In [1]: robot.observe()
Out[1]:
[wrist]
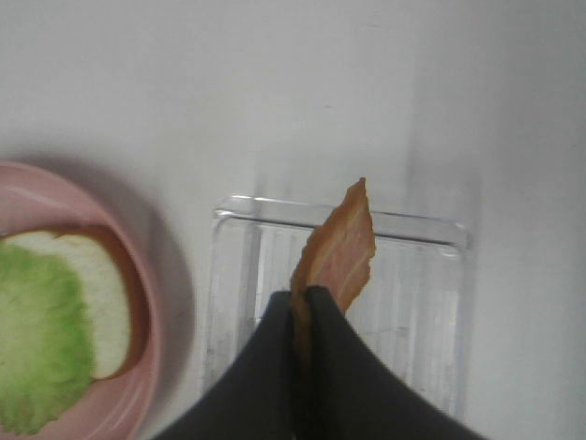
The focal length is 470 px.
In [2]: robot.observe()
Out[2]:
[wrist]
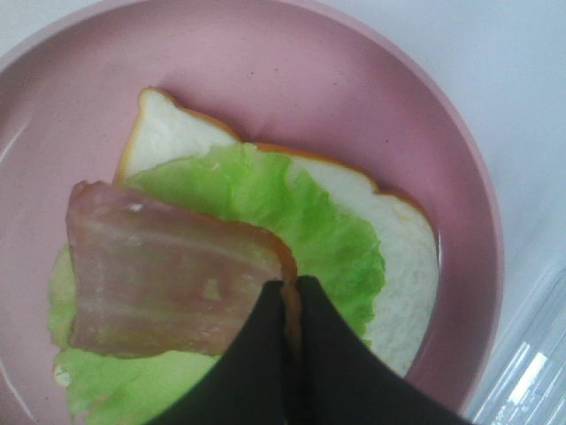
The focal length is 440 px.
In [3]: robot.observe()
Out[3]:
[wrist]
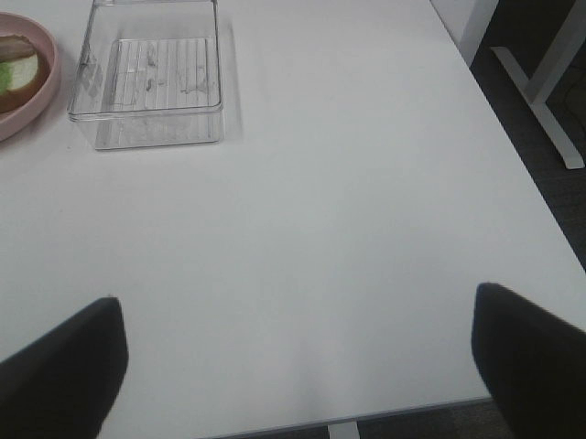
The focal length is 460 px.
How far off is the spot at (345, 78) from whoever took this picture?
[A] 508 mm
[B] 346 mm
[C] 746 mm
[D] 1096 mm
A
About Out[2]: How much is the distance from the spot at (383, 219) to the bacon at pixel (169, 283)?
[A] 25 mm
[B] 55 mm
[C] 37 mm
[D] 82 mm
D
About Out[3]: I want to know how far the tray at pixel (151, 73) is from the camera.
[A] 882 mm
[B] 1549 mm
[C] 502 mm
C
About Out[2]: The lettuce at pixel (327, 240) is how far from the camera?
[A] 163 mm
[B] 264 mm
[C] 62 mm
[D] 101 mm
A
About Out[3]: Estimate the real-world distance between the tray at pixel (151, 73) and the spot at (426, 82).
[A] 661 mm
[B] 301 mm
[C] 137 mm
B
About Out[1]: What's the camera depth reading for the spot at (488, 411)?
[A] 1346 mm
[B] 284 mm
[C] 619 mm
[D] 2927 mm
B
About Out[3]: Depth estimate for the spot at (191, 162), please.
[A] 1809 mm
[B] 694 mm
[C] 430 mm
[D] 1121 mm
C
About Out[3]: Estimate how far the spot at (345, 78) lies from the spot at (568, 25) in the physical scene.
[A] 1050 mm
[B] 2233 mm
A
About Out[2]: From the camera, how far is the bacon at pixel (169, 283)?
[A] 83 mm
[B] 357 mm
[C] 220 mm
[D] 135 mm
D
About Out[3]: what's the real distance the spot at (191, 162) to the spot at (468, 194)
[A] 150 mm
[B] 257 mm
B
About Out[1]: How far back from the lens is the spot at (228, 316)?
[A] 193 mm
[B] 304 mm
B
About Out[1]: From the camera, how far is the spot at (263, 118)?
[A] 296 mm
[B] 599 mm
A
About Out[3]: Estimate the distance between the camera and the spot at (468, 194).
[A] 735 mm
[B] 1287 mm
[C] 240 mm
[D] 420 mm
D
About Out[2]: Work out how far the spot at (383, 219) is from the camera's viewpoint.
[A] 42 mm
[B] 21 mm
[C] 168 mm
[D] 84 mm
C
